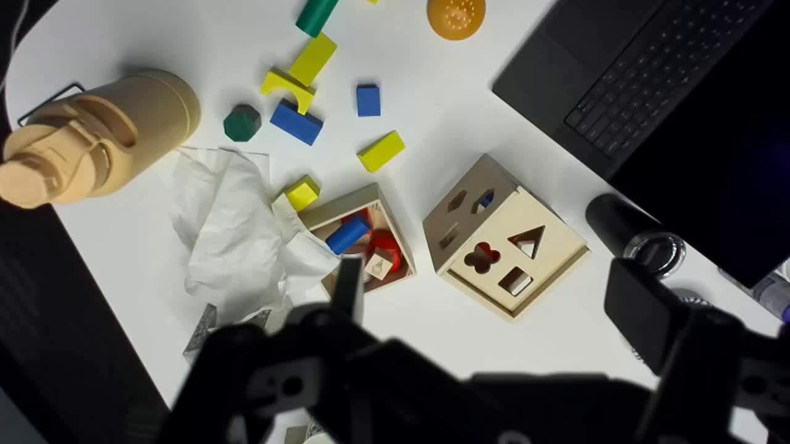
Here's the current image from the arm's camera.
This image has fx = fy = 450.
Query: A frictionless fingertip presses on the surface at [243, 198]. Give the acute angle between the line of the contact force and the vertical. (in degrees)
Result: 32
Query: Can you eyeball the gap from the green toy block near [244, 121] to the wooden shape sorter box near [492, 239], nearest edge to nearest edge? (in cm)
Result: 25.2
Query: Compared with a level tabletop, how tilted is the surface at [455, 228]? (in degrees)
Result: 90
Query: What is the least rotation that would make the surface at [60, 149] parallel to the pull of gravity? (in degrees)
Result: 56
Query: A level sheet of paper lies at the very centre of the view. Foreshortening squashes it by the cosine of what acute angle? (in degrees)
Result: 26
